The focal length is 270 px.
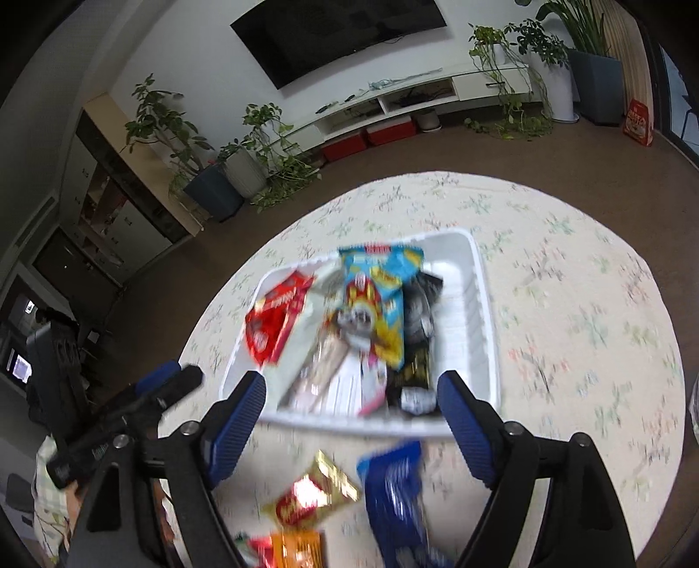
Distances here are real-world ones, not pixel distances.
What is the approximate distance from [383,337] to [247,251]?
164.8 cm

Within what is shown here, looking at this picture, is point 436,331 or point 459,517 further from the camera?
point 436,331

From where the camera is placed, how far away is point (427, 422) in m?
0.168

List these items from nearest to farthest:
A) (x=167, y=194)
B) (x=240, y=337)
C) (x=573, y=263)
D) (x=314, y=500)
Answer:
(x=314, y=500) → (x=573, y=263) → (x=240, y=337) → (x=167, y=194)

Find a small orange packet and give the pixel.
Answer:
(297, 551)

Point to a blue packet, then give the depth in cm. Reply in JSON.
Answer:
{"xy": [393, 494], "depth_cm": 14.2}

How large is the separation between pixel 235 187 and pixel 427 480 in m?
2.400

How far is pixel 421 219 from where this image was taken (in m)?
0.325

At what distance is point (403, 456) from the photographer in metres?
0.164

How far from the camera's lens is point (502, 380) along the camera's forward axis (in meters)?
0.179

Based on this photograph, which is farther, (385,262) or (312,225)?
(312,225)

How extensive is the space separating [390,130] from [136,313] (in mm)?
3135

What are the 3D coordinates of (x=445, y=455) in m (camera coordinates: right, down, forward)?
(0.071, 0.113, 0.168)

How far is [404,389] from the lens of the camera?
0.179 meters

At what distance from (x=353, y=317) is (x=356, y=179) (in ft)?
4.973

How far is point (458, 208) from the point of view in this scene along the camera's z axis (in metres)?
0.306

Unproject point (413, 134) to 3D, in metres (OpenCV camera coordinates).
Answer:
(0.433, -1.183, 1.565)

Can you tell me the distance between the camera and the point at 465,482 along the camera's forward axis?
149 mm

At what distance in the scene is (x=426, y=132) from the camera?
1.537m
